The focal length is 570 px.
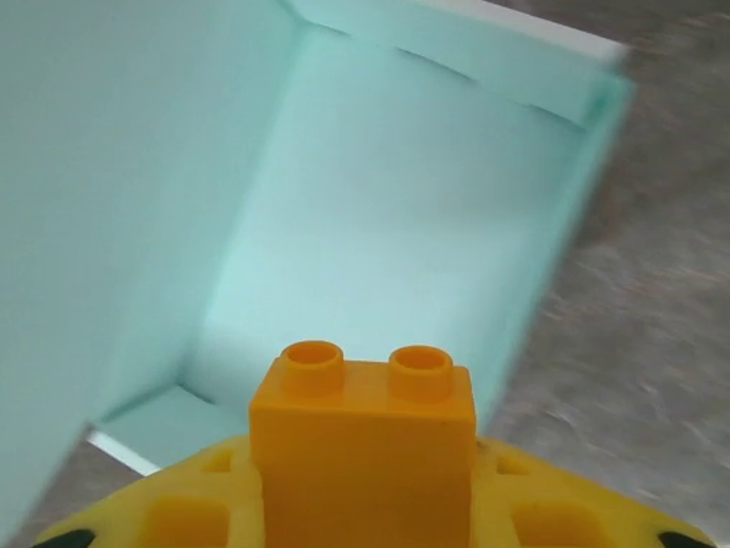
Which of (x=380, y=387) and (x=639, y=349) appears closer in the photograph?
(x=380, y=387)

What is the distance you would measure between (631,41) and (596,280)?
7.0 cm

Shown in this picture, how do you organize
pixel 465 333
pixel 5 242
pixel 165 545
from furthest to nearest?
1. pixel 465 333
2. pixel 5 242
3. pixel 165 545

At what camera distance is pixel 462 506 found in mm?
73

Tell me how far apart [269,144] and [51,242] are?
0.082m

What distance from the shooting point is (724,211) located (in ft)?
0.504

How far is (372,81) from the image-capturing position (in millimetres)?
182

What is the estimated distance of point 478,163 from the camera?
0.174 m

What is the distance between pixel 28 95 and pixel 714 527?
208mm

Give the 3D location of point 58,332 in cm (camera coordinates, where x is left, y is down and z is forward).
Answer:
(8.0, 1.5, 14.9)

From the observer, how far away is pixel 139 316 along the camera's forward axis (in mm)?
175

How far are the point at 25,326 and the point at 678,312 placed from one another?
0.573 ft

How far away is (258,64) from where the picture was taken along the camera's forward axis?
0.176 meters

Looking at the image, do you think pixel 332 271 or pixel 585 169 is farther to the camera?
pixel 332 271

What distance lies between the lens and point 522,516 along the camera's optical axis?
71mm

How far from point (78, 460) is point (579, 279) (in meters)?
0.209

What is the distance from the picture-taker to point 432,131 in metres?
0.177

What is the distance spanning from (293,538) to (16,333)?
0.107m

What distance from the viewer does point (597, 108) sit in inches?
5.73

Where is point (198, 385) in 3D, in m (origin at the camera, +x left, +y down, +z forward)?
(0.062, 0.042, 0.213)

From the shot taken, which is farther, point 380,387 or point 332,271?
point 332,271

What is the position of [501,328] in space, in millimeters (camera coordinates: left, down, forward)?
(-43, 17, 176)

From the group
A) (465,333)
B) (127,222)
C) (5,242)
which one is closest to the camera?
(5,242)
